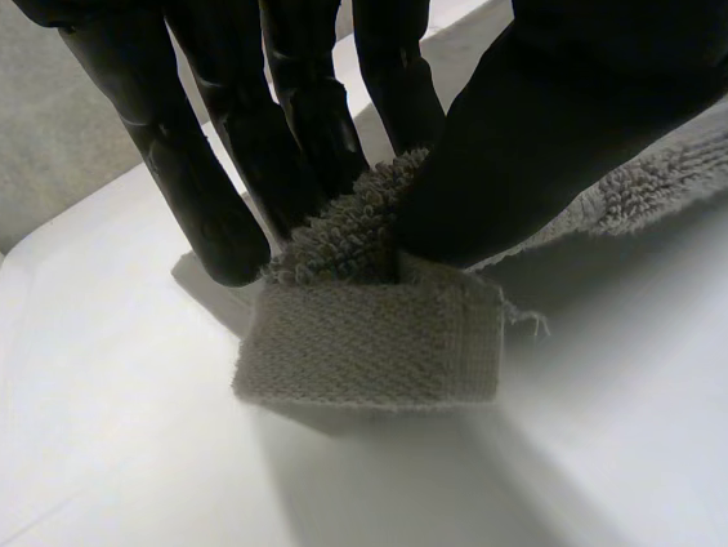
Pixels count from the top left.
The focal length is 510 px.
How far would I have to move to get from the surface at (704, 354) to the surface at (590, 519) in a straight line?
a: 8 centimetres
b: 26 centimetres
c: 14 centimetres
a: 8 centimetres
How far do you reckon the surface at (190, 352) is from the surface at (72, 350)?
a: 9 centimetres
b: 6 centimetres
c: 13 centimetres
c: 13 centimetres
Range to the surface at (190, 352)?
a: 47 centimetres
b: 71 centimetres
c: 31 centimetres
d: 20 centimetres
c: 31 centimetres
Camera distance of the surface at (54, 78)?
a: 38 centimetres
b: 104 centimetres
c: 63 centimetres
c: 63 centimetres
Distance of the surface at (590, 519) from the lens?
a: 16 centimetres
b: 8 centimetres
a: 16 centimetres
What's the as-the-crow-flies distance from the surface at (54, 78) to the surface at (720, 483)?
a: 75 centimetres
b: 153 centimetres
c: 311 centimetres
a: 75 centimetres
